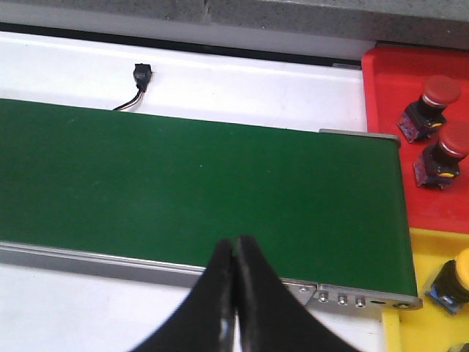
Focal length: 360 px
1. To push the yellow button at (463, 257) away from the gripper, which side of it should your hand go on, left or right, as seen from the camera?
left
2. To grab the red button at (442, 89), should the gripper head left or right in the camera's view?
right
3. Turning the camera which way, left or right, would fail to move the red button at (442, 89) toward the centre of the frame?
left
